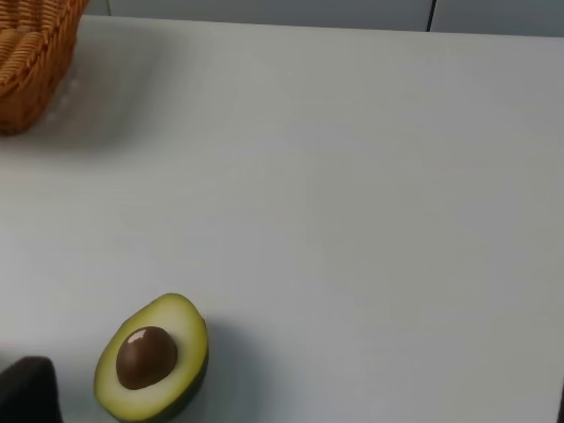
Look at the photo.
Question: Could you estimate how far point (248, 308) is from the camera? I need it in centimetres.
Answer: 43.3 centimetres

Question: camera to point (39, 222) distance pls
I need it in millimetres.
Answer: 477 millimetres

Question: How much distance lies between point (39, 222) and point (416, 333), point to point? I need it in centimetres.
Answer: 28.3 centimetres

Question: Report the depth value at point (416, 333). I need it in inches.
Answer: 16.7 inches

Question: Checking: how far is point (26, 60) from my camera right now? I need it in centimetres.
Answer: 49.3 centimetres

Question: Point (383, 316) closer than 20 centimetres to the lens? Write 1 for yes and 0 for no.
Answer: 0

